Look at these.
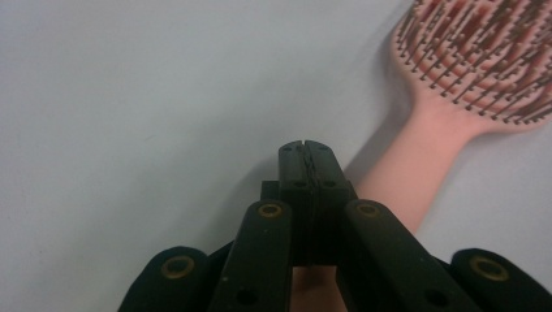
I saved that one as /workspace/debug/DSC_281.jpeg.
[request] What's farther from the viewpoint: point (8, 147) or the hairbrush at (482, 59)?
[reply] point (8, 147)
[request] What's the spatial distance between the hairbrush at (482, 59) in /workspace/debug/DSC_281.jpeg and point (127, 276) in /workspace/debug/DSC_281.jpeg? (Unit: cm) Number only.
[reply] 15.9
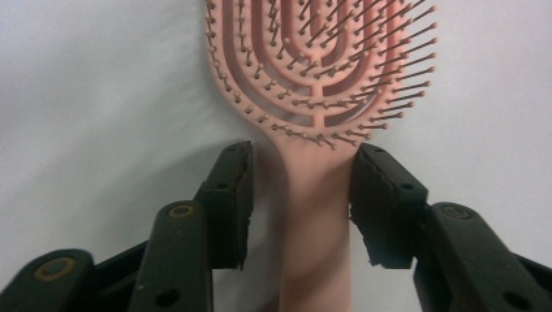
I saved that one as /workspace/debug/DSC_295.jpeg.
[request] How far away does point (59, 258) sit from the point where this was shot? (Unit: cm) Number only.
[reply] 5.5
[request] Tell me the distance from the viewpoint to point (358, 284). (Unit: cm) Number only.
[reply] 12.2
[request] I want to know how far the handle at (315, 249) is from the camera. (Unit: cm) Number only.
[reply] 8.9
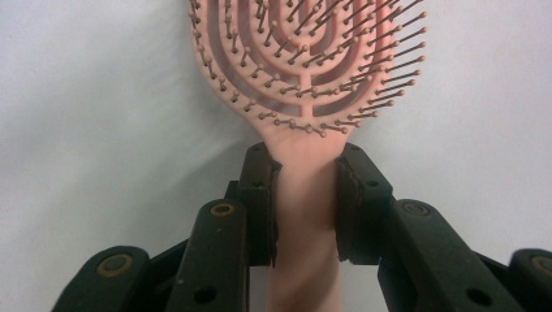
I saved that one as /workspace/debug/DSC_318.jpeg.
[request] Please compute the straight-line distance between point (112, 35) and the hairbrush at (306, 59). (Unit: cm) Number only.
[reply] 7.5
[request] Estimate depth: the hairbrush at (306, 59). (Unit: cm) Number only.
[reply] 8.0
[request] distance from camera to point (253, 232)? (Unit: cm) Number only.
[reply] 7.6
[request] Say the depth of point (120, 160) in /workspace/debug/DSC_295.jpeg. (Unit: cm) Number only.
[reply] 10.5
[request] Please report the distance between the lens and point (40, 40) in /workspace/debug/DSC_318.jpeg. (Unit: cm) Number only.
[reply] 10.3
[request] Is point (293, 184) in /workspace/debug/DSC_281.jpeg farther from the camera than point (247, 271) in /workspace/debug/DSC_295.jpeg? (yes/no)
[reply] no
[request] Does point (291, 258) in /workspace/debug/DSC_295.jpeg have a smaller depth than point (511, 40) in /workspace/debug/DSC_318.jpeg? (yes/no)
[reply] yes
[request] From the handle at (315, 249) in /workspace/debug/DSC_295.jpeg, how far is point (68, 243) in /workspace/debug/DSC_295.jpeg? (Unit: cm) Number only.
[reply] 9.3
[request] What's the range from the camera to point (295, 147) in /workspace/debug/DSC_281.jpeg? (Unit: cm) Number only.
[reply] 10.4
